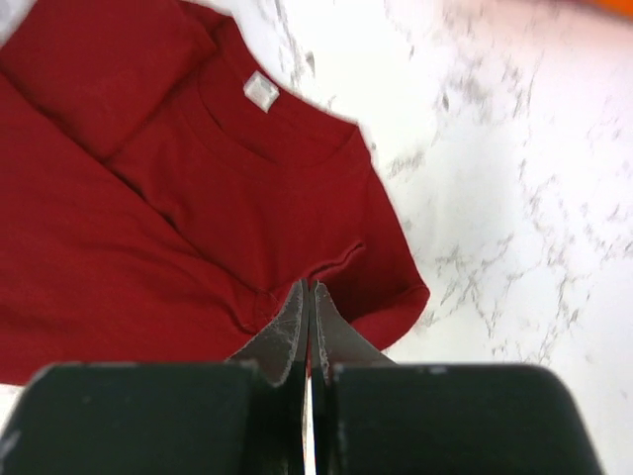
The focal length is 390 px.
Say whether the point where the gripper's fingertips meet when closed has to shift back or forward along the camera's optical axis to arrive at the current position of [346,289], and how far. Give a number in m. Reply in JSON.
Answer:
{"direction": "forward", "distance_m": 0.183}

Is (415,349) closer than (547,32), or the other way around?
(415,349)

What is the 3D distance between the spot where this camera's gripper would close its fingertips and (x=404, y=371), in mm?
116

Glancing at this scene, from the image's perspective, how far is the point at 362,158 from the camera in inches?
13.35

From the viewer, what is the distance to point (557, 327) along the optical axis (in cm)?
34.6

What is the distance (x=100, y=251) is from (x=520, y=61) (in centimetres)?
41.6

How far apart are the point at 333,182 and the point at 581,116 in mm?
245

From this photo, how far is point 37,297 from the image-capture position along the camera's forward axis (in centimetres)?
31.7

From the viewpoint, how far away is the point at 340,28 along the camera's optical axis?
1.150 feet

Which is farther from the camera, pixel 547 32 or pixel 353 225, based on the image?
pixel 547 32

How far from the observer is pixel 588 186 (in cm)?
35.7

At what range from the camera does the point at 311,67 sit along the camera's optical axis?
1.137ft

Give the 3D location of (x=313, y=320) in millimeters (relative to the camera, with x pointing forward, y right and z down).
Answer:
(105, 0, 22)

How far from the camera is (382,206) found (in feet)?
1.111

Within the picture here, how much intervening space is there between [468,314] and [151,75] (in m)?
0.342

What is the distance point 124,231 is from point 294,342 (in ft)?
0.930

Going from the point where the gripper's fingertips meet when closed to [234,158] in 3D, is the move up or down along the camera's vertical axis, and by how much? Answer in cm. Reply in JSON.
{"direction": "up", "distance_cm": 8.9}

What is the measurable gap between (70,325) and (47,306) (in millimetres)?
25

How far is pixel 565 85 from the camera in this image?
0.362 meters

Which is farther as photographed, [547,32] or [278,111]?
[547,32]

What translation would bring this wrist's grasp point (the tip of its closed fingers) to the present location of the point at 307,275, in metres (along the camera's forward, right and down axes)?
(0.178, -0.004, 0.011)

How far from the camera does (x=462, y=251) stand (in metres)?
0.345

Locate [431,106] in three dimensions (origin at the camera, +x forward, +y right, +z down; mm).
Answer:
(352, 107, -121)

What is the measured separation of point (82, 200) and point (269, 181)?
0.158 m

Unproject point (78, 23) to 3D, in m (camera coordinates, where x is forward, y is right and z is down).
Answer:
(0.329, -0.203, -0.185)
